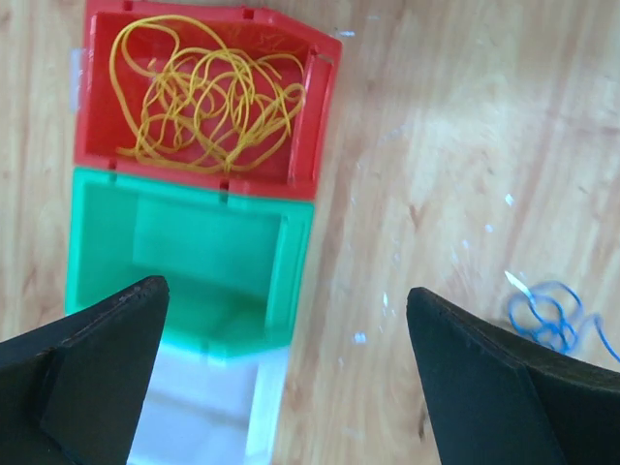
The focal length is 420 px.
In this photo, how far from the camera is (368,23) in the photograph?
1.087 ft

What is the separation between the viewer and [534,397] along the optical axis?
73 millimetres

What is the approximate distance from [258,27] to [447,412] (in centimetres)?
25.6

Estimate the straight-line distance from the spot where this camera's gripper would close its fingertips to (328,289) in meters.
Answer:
0.22

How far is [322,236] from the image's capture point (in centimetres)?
36.3

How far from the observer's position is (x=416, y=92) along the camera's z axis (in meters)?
0.33

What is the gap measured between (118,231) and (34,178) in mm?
127

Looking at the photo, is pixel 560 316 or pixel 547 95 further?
pixel 560 316

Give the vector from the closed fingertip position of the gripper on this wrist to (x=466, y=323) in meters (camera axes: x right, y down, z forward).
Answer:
(0.047, 0.002, -0.044)

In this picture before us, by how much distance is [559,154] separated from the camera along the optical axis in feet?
1.06

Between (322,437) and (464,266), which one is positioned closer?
(464,266)

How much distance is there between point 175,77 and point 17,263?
0.27 m

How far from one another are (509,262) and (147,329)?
0.30 metres

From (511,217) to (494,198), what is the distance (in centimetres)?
2.0

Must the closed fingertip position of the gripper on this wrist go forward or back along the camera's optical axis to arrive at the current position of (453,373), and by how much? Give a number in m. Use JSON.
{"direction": "back", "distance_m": 0.042}

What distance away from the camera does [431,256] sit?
35.0 cm

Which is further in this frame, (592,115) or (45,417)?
(592,115)

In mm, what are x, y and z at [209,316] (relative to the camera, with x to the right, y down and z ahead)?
(-85, 71, 350)

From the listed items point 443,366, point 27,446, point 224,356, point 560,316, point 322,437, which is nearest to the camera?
point 27,446

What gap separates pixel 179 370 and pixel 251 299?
109mm

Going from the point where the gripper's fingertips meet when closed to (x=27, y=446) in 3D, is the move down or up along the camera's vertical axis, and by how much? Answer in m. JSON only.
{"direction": "down", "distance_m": 0.017}

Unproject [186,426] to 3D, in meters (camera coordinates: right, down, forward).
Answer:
(-0.118, 0.184, 0.387)

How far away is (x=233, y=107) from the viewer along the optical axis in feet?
1.13

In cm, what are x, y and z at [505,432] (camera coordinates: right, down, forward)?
(3.8, 3.9, 8.2)

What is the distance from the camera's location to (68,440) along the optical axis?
0.267ft

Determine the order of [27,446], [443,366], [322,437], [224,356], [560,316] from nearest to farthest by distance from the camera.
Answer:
[27,446]
[443,366]
[224,356]
[560,316]
[322,437]

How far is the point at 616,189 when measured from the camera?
32.0 cm
